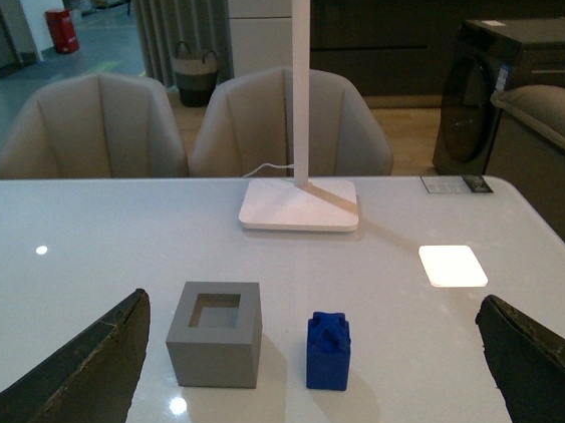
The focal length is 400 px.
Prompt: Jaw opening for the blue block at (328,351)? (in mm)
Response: 45 millimeters

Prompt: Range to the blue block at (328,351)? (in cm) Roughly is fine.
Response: 41 centimeters

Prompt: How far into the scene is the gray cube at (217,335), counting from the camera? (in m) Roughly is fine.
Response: 0.41 meters

